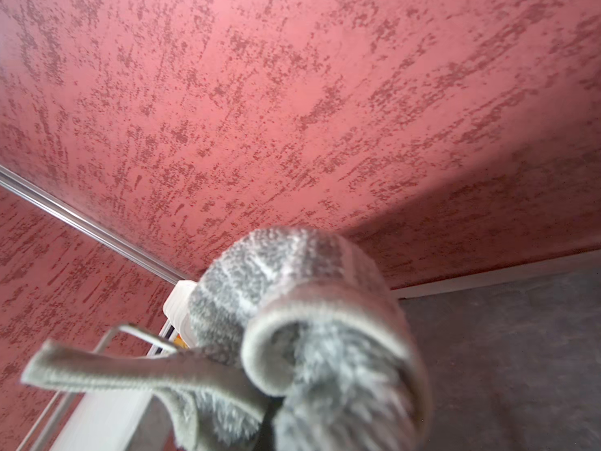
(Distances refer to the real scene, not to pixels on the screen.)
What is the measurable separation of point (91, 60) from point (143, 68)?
8.0 cm

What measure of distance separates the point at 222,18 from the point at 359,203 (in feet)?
0.847

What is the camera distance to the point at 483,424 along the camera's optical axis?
11.94 inches

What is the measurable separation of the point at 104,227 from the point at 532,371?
94.2 cm

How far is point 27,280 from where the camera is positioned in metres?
0.672

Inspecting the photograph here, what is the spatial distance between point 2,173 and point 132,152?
509mm

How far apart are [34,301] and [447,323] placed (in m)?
0.902

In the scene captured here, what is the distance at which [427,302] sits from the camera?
1.434 ft

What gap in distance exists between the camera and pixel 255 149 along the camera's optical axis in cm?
37.2

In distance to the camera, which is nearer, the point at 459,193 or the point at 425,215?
the point at 459,193

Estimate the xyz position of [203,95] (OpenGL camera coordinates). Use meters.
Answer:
(-0.117, 0.148, -0.330)

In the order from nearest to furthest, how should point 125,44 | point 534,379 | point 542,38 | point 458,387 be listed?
point 542,38 → point 534,379 → point 125,44 → point 458,387

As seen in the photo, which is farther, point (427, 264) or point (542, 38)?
point (427, 264)

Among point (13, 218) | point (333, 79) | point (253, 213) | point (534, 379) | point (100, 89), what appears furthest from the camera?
point (13, 218)

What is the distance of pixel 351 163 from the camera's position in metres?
0.341

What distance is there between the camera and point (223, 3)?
248 mm

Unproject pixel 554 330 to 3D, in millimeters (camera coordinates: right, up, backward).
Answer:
(277, -106, -298)

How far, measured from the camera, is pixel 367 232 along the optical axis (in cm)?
43.3

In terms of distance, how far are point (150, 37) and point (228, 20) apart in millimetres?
101

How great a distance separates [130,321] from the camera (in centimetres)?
77.2

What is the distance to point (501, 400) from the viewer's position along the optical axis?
30.2 centimetres

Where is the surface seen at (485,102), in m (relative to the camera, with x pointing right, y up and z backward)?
(0.168, 0.103, -0.244)

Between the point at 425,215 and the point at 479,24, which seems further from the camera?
the point at 425,215
